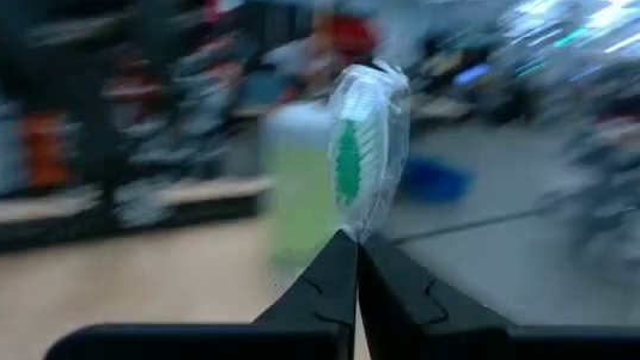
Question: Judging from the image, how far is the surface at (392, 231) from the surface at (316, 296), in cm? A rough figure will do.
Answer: 253 centimetres

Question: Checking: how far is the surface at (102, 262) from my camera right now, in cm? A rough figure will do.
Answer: Close to 50 centimetres.

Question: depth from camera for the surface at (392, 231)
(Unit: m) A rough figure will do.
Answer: Roughly 2.53 metres.

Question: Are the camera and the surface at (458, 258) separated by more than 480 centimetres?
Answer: nope

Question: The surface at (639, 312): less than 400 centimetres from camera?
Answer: yep

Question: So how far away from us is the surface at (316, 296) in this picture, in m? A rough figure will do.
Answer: Depth: 0.07 metres.

